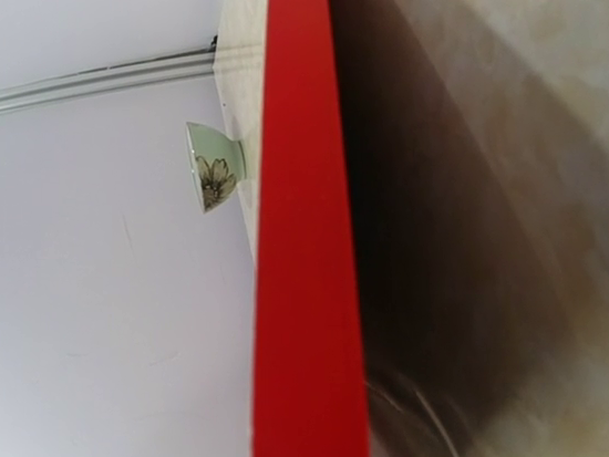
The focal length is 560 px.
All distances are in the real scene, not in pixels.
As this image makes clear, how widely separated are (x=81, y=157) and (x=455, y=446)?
0.774 m

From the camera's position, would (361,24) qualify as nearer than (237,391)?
Yes

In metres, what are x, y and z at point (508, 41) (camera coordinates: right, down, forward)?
(0.060, -0.055, 0.156)

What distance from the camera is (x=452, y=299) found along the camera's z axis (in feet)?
0.738

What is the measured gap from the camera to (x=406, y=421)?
0.305 metres

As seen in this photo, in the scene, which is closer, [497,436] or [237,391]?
[497,436]

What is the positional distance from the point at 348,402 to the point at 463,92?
119 mm

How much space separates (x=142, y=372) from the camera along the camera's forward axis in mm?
832

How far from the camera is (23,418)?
0.785 m

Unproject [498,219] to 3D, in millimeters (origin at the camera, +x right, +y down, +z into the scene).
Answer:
(64, -3, 181)

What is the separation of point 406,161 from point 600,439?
139 millimetres

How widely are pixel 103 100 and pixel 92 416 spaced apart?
500 mm

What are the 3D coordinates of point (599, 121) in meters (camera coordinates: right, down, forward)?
(0.072, -0.026, 0.128)

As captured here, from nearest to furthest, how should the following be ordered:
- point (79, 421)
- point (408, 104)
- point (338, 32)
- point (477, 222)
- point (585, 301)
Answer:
point (585, 301), point (477, 222), point (408, 104), point (338, 32), point (79, 421)

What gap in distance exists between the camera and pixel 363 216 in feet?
1.021

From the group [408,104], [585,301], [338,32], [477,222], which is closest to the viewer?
[585,301]

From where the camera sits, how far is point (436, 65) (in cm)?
20.1

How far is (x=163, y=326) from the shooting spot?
84.8cm

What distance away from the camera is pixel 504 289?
0.609 ft

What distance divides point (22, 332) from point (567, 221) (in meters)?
0.843

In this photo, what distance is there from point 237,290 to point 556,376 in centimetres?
73.8

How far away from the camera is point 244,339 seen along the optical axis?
86.7 cm

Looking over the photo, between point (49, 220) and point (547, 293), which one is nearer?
point (547, 293)
